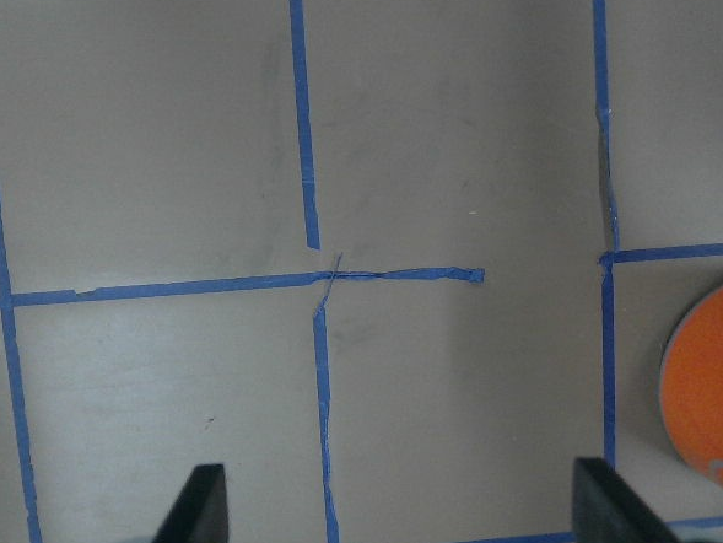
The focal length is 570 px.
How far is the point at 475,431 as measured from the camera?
18.52 inches

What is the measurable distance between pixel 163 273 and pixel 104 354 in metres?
0.080

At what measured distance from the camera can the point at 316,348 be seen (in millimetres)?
457

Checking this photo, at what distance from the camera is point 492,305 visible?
46.2cm

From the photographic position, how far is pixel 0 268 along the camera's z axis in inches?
17.22

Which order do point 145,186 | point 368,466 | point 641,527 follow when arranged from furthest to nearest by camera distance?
point 368,466 → point 145,186 → point 641,527

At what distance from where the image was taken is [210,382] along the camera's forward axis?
0.454m

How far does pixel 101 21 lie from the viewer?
425mm

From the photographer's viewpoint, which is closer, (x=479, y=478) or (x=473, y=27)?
(x=473, y=27)

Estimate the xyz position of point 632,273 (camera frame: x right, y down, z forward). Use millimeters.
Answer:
(220, 1, 466)

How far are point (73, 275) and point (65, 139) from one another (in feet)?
0.344

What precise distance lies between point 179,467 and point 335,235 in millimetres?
226

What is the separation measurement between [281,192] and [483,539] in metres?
0.332

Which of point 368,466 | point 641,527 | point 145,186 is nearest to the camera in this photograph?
point 641,527

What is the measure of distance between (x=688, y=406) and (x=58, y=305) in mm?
491

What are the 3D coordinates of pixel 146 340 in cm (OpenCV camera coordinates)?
(-17.0, 5.5, 44.9)

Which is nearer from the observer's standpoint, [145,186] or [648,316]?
[145,186]

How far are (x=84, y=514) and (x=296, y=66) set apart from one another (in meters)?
0.395

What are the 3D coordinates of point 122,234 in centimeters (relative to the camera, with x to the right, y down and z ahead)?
(-18.6, -2.9, 44.0)

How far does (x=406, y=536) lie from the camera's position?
476 mm

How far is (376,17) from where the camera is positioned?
43.6 centimetres

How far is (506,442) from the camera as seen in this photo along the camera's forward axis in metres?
0.473

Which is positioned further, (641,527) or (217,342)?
(217,342)
